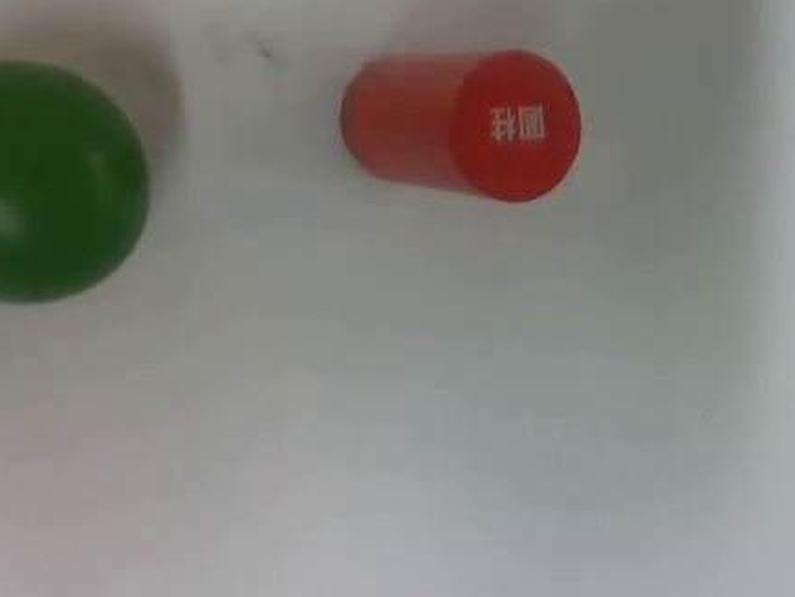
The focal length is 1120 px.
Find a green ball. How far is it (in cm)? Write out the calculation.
Location: (46, 180)
Endpoints: (57, 66), (57, 299)
Span in the image = 299 - 66 = 233 px
Physical span ≈ 4.3 cm
Depth = focal length · physical span / span in the image = 1120 · 4.3 / 233 = 20.7 cm
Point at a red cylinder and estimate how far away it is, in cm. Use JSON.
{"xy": [460, 127], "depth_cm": 21.5}
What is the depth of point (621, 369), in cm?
31.2
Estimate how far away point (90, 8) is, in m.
0.23
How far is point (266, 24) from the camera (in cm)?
25.2
